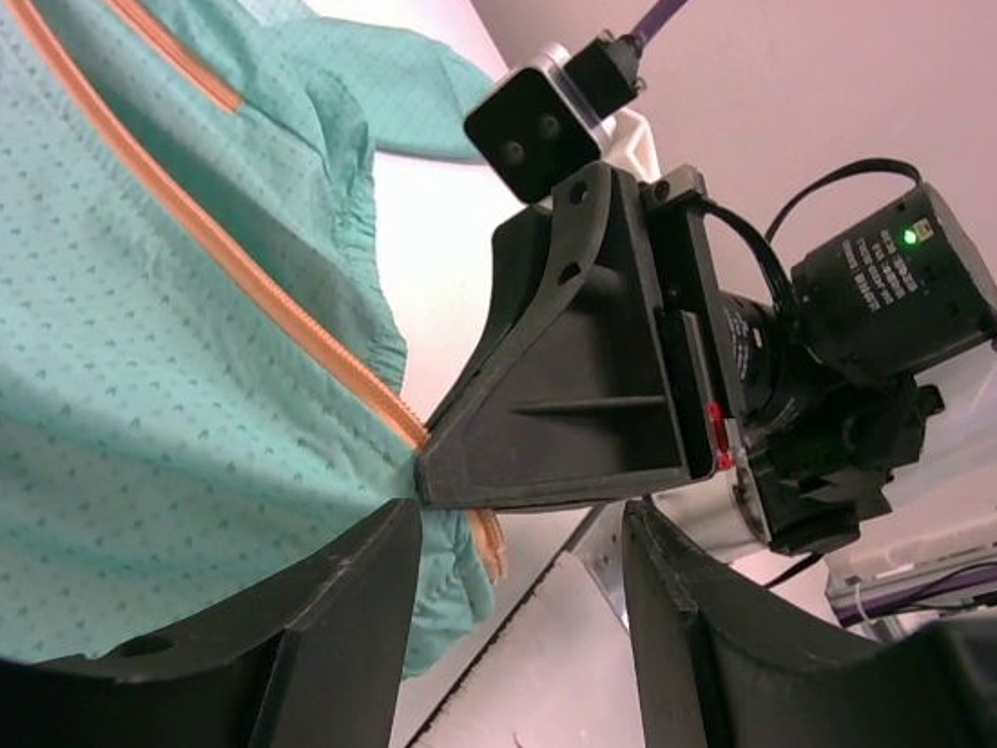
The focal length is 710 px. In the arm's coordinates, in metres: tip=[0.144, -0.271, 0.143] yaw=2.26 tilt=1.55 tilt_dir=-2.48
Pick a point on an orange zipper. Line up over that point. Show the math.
Orange zipper: at (486, 526)
Where the gripper would land: (179, 670)
Offset right in the image ≈ 0.016 m
Offset up in the image ≈ 0.015 m
Image right, in the arm's axes = (cos(yaw), sin(yaw)) = (cos(2.26), sin(2.26)) = (-0.636, 0.772)
Image up, in the arm's axes = (-sin(yaw), cos(yaw)) = (-0.772, -0.636)
Move = offset right × image right + offset up × image up = 0.016 × (-0.636, 0.772) + 0.015 × (-0.772, -0.636) = (-0.022, 0.003) m
Goal = tip + move = (0.144, -0.271) + (-0.022, 0.003) = (0.122, -0.268) m
Distance to move = √((-0.022)² + 0.003²) = 0.022 m
Already lined up (within 0.02 m)? 0.022 ≥ 0.02, so no
